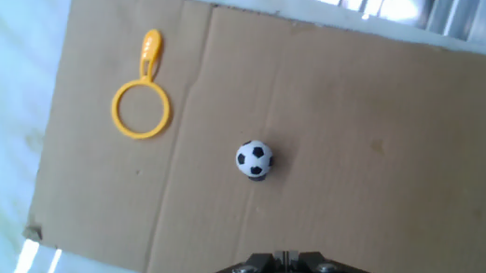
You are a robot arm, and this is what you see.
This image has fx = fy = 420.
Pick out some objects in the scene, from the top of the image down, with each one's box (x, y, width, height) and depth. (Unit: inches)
- yellow plastic ring: [111, 79, 60, 60]; 17.2 in
- small soccer ball: [236, 141, 36, 40]; 15.0 in

